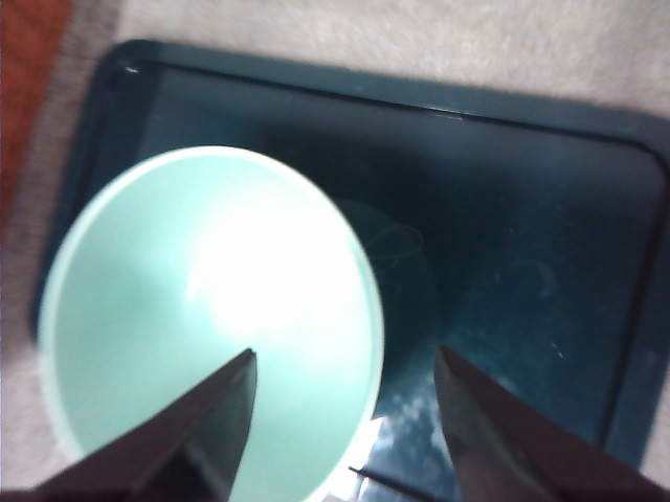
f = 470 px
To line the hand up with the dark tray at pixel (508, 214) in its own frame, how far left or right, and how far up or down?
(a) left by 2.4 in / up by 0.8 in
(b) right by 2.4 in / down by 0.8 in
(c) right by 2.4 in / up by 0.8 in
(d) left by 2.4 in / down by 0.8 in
(c) right by 2.4 in / up by 0.8 in
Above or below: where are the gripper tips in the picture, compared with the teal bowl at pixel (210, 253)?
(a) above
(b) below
(b) below
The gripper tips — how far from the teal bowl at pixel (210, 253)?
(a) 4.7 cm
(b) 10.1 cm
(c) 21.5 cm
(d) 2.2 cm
(b) 10.1 cm
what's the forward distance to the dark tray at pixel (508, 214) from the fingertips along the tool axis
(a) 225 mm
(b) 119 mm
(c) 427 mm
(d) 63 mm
(d) 63 mm
